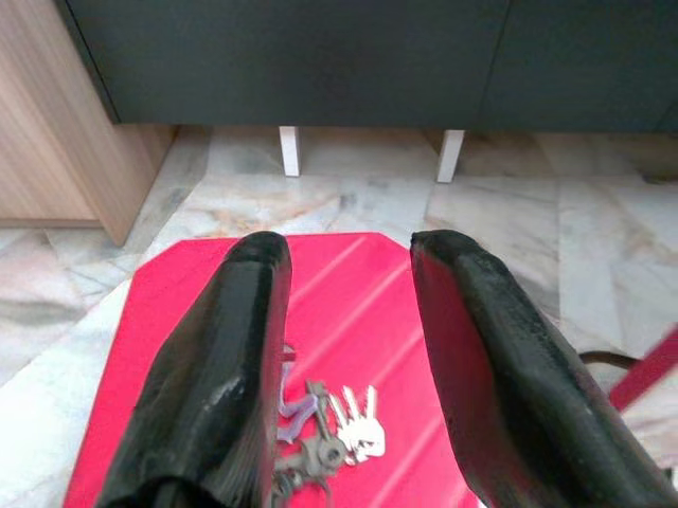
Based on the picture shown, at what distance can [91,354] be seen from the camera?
2.626ft

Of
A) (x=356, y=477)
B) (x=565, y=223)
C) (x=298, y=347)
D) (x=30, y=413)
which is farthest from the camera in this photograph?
(x=565, y=223)

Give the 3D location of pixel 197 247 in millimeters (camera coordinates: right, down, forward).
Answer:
(-131, -3, 403)

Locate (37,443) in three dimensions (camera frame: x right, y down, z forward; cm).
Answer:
(-48.8, 31.6, 69.9)

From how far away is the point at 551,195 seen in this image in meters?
1.049

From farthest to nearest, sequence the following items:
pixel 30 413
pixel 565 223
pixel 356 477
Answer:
pixel 565 223 > pixel 30 413 > pixel 356 477

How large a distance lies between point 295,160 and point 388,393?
841 mm

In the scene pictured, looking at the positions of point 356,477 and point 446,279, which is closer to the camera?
point 446,279

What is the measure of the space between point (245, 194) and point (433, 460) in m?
0.889

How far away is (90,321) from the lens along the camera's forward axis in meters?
0.844

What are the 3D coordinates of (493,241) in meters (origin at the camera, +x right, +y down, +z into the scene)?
(0.352, -0.020, 0.957)

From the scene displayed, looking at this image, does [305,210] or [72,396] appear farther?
[305,210]

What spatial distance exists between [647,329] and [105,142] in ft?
3.788

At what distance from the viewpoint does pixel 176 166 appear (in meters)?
1.144

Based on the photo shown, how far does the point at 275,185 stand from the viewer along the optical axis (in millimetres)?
1088

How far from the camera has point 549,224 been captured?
0.987 meters

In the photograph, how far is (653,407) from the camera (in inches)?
11.73

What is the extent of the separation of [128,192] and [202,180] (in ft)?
0.625

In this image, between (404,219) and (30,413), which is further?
(404,219)

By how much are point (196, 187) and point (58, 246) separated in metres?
0.335

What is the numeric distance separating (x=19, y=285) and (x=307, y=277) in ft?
2.730

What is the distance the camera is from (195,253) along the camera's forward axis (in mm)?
397

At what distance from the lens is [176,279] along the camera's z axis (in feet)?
1.232
